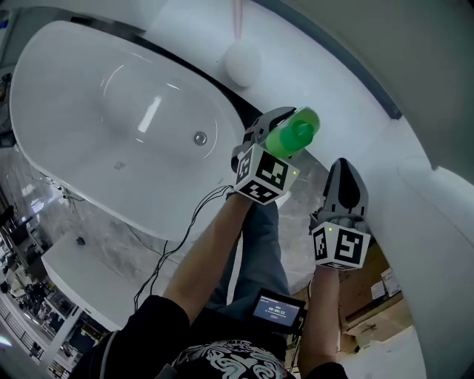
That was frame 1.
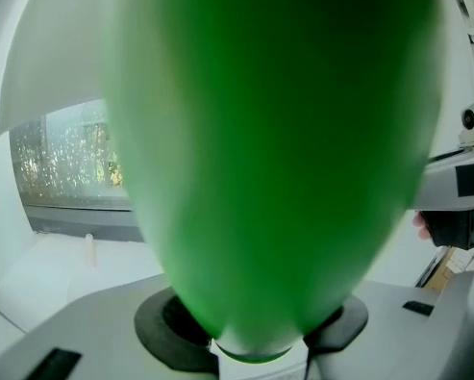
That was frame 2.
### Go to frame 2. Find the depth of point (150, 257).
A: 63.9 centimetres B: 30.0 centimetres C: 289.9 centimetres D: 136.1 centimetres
B: 30.0 centimetres

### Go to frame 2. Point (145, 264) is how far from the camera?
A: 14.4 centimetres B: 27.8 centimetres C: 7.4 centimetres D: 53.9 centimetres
B: 27.8 centimetres

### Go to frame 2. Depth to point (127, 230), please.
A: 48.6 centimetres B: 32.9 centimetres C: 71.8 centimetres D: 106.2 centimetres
B: 32.9 centimetres

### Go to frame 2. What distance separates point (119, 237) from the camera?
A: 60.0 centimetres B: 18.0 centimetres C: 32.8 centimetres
C: 32.8 centimetres

